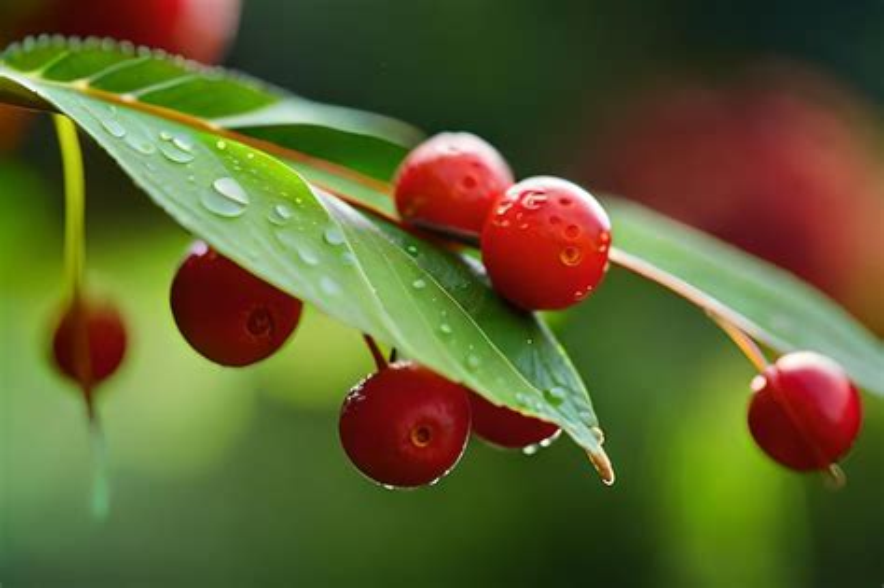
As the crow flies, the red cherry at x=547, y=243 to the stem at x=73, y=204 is 5 cm.
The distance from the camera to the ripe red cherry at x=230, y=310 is 17 cm.
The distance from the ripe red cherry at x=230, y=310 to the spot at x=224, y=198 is 2 cm.
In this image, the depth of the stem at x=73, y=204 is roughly 19 cm.
